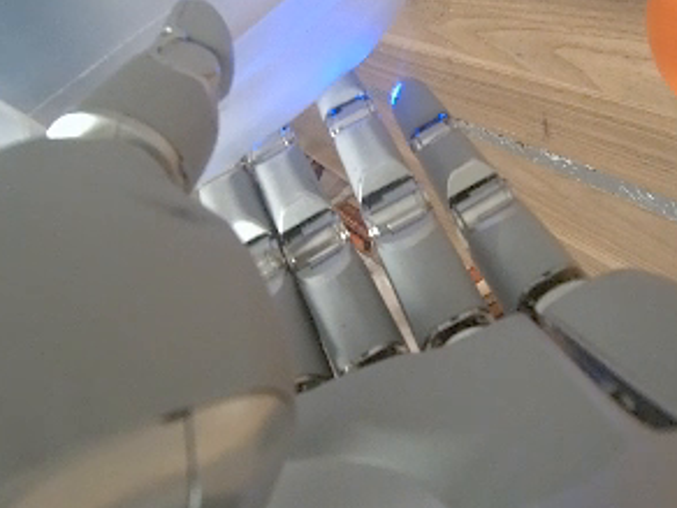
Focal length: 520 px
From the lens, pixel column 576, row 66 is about 33 cm away.
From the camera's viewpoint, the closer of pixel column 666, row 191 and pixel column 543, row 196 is pixel column 666, row 191.
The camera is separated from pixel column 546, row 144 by 41 cm.
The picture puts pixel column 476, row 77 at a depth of 43 cm.
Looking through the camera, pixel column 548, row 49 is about 34 cm away.
